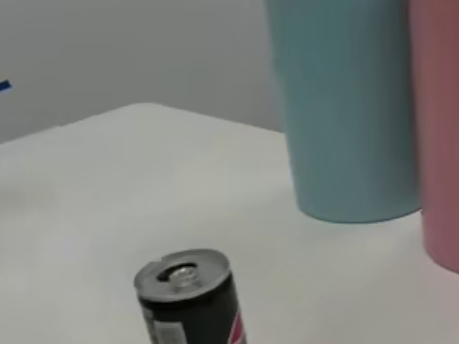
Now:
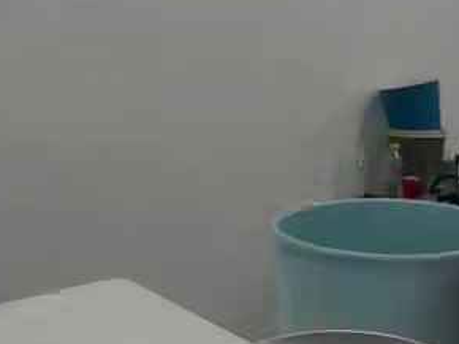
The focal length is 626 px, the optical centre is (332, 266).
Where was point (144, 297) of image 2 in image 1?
[168, 110]
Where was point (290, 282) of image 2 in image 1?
[274, 17]
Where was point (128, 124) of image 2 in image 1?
out of view
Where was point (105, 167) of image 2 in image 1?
[113, 17]
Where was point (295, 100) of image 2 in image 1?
out of view
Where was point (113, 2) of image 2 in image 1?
out of view
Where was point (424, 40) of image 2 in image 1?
out of view
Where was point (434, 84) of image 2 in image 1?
out of view
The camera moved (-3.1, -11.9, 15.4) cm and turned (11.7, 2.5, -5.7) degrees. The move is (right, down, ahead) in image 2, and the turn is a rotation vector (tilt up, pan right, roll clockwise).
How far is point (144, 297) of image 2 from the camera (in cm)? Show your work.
In image 1: (168, 110)
Lens distortion: small
With the camera's turn undone = (168, 110) rotated by (-11.7, -2.5, 5.7) degrees = (154, 223)
Shift in y = 223 - 297 = -74 px
Pixels from centre = 223 - 266 = -43 px
Depth = (focal length * move down - pixels from centre * move ahead) / shift = (626 * (-11.9) - (-43) * 15.4) / (-74) = (-7449.4 - (-662.2)) / (-74) = -6787.2 / (-74) = 91.7 cm
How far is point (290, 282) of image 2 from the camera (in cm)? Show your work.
In image 1: (274, 17)
Lens distortion: small
With the camera's turn undone = (274, 17) rotated by (-11.7, -2.5, 5.7) degrees = (268, 149)
Shift in y = 149 - 282 = -133 px
Pixels from centre = 149 - 266 = -117 px
Depth = (focal length * move down - pixels from centre * move ahead) / shift = (626 * (-11.9) - (-117) * 15.4) / (-133) = (-7449.4 - (-1801.8)) / (-133) = -5647.6 / (-133) = 42.5 cm
